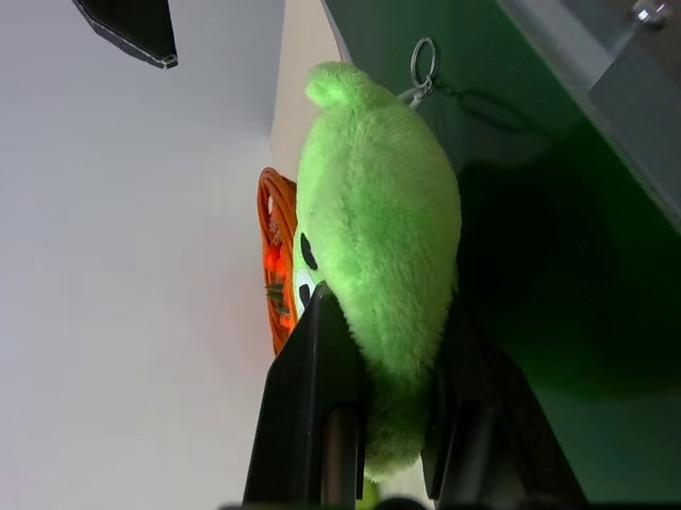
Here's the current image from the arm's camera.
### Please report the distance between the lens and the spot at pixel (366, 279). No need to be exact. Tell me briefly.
Roughly 0.07 m from the viewpoint.

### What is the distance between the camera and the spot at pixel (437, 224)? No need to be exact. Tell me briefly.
Maybe 0.07 m.

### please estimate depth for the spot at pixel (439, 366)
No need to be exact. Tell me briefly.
Estimated at 0.07 m.

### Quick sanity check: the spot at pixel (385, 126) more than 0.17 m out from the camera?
no

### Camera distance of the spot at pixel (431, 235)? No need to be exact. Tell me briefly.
Around 0.07 m.

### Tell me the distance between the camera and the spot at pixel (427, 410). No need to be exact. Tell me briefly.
0.07 m or so.

